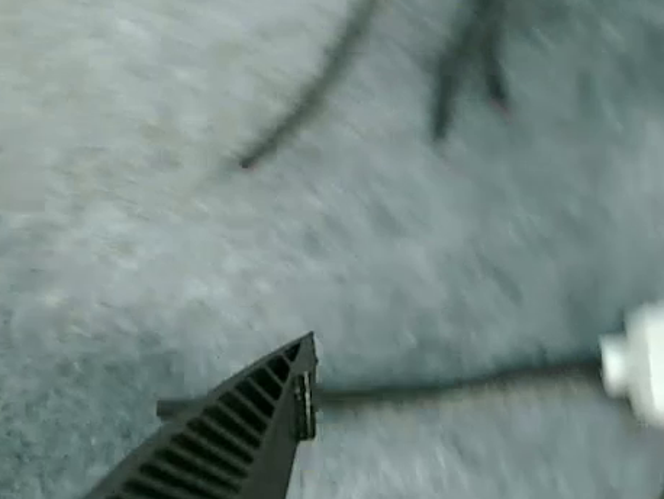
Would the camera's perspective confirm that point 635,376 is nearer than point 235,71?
Yes

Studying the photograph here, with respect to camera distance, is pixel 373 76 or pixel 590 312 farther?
pixel 373 76

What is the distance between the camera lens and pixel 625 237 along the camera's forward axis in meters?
0.186

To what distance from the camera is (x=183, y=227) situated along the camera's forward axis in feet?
0.708

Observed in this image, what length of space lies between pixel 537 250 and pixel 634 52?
6.8 cm

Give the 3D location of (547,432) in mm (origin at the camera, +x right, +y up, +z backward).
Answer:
(59, -50, -178)

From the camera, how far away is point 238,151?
219mm

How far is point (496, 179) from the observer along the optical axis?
198mm

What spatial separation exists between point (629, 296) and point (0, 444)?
0.646 feet

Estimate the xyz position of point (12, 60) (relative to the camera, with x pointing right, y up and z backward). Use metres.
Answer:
(-0.119, 0.070, -0.249)

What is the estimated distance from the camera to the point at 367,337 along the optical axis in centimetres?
19.4

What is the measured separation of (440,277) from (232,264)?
66 millimetres

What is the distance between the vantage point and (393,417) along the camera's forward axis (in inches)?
7.37

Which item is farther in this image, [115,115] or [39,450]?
[115,115]

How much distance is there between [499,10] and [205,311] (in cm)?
13.4

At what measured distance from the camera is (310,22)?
22.6 cm

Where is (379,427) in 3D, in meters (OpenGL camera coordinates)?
(0.014, -0.051, -0.187)

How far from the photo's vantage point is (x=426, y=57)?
0.214m

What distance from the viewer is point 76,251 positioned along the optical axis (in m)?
0.221

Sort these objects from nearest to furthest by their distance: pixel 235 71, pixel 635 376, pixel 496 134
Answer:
pixel 635 376, pixel 496 134, pixel 235 71

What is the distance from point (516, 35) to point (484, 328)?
0.094 metres

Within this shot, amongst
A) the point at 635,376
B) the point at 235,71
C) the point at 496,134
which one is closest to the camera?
the point at 635,376
